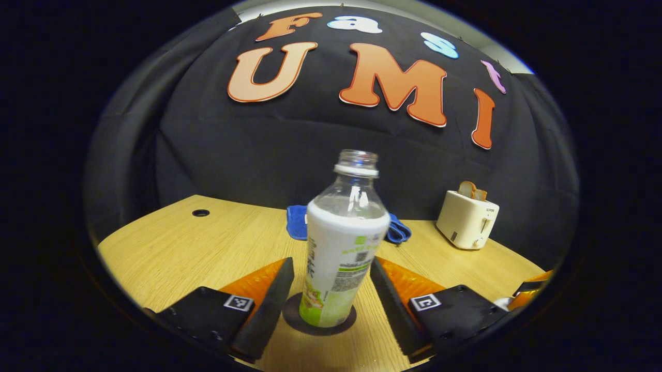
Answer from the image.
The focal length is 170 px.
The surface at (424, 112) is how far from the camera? 40.0 centimeters
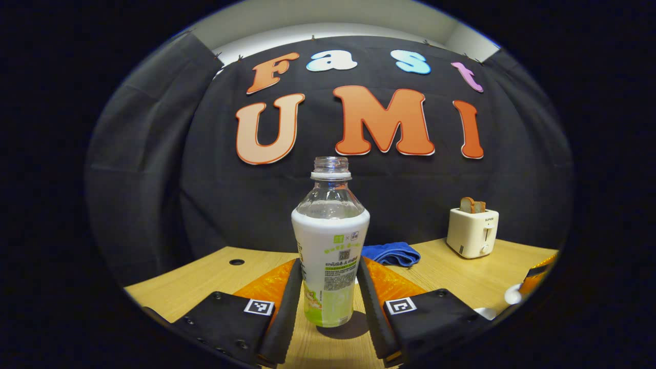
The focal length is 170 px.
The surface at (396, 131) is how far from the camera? 49.1 centimeters
